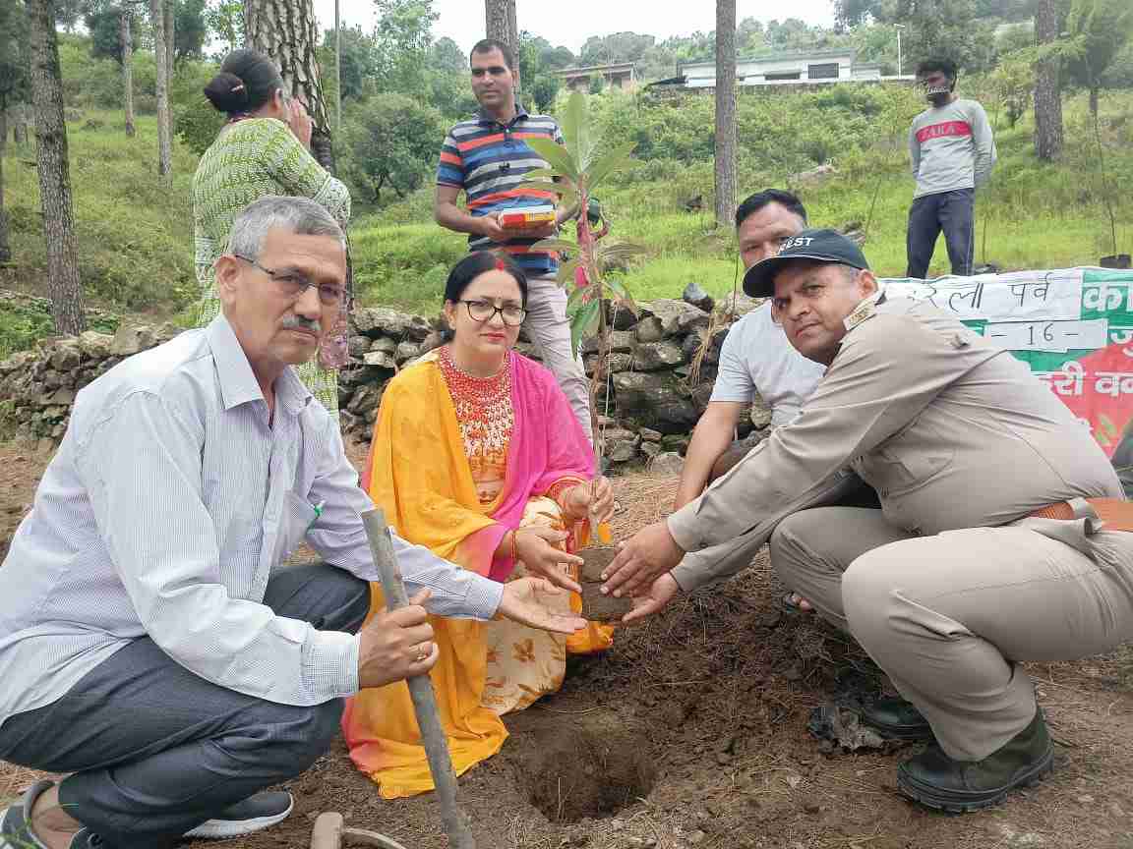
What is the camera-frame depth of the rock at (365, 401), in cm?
660.9
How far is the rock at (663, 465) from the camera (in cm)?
532.8
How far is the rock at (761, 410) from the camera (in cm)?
540.6
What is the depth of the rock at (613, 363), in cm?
594.9
